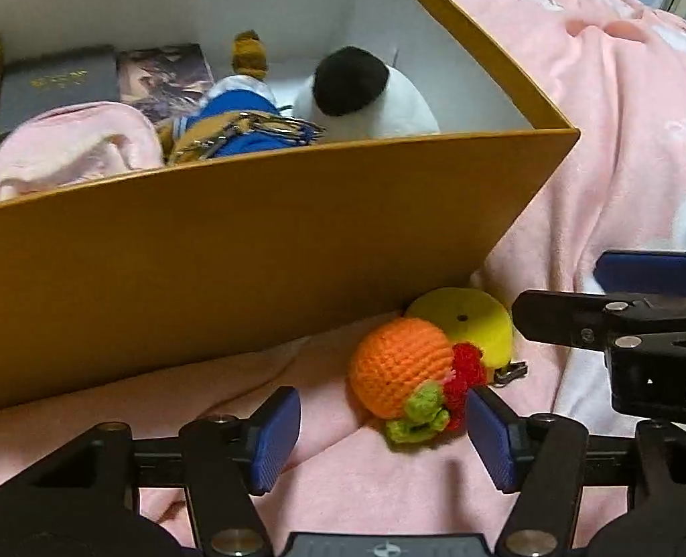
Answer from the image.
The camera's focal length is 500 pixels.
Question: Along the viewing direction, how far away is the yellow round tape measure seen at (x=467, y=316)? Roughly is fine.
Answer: The depth is 0.23 meters.

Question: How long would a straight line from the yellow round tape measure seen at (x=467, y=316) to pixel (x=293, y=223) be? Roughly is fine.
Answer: Approximately 0.11 meters.

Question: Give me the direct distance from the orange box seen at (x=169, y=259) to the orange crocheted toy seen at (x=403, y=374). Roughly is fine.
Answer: Best guess: 0.09 meters.

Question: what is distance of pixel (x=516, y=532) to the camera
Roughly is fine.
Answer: Approximately 0.06 meters.

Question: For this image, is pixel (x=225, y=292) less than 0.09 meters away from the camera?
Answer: no

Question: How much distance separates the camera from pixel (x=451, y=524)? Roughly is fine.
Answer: 0.17 meters.

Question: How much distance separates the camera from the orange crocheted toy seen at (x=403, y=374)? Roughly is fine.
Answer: 0.18 meters or so.

